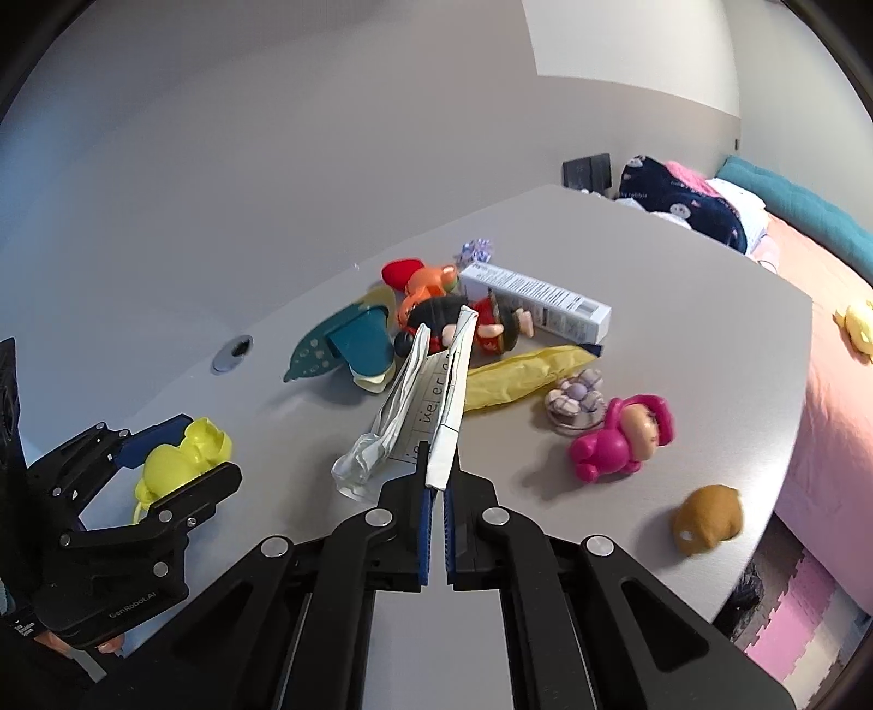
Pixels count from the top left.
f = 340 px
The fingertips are 7 centimeters off the table.
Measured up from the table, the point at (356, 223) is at 5 centimeters.
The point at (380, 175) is 10 centimeters above the table.
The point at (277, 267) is 5 centimeters above the table.
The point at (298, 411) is 0 centimeters above the table.
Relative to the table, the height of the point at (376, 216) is 5 centimeters.
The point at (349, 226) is 5 centimeters above the table.
